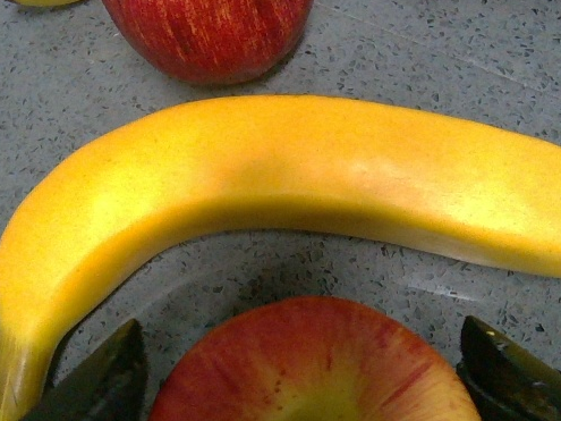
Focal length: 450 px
Is it the case that the surface at [381, 415] lies farther from the camera than the surface at [70, 201]? Reply YES or NO.
Answer:
NO.
Kindly provide the distance between the surface at [546, 304] and the surface at [70, 201]. (Unit: inches) Just the number.
Answer:
5.6
Along the viewing direction, how far away is the surface at [230, 288], in inches? Just the number.
Answer:
5.7
